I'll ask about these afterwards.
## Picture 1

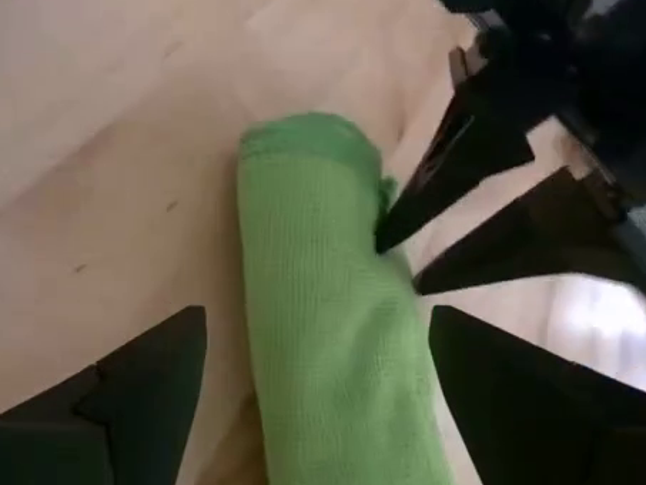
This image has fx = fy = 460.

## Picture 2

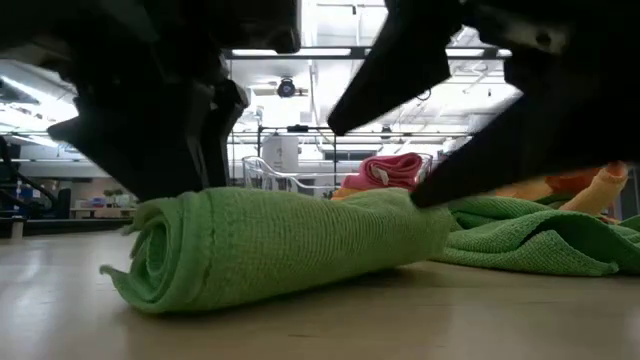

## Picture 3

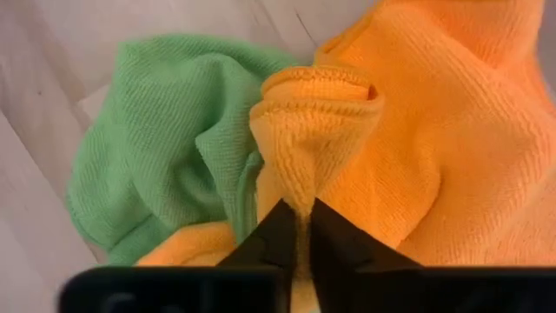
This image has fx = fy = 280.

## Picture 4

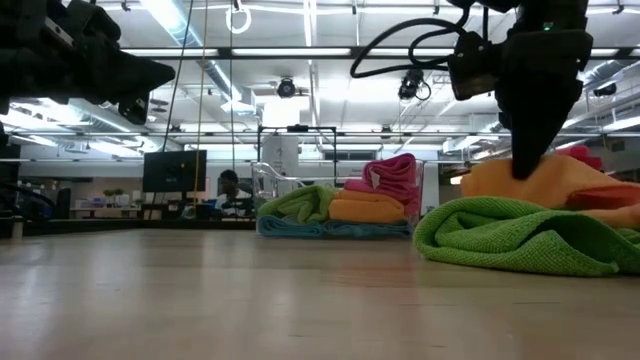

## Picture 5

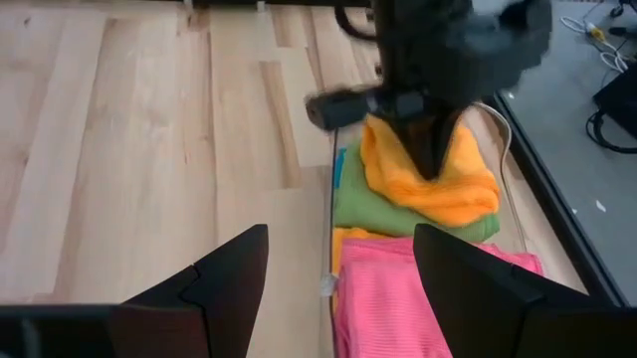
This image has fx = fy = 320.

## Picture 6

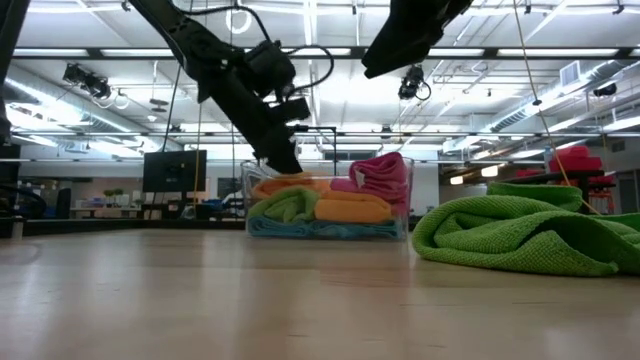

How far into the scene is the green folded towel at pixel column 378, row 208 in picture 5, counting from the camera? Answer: About 28.7 cm
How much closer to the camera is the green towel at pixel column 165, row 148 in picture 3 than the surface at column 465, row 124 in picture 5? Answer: 31.4 cm
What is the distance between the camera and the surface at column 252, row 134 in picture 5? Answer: About 38.6 cm
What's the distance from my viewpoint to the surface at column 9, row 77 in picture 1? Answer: About 11.5 cm
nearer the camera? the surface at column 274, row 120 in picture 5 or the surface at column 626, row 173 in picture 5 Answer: The surface at column 274, row 120 in picture 5
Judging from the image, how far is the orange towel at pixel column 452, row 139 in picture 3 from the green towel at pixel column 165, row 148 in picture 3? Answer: About 13.7 cm
